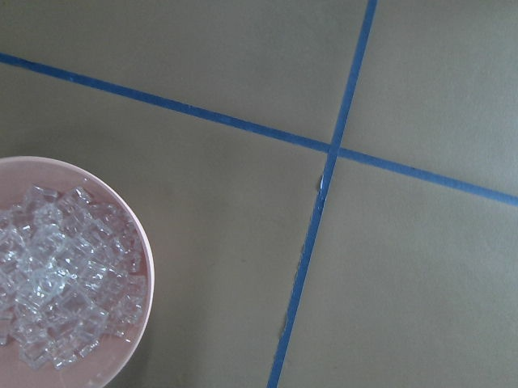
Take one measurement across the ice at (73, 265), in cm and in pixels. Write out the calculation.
Real size ≈ 15.3 cm
Opposite edges: (73, 188), (73, 362)
Apparent size = 362 − 188 = 174 px
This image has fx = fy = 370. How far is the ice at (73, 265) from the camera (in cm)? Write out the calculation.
Depth = focal length × real size / apparent size = 370 × 15.3 / 174 = 32.5 cm
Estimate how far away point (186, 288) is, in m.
0.377
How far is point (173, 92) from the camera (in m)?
0.380
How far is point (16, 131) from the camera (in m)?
0.373
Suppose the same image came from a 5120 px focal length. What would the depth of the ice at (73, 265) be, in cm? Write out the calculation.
Depth = focal length × real size / apparent size = 5120 × 15.3 / 174 = 450.2 cm
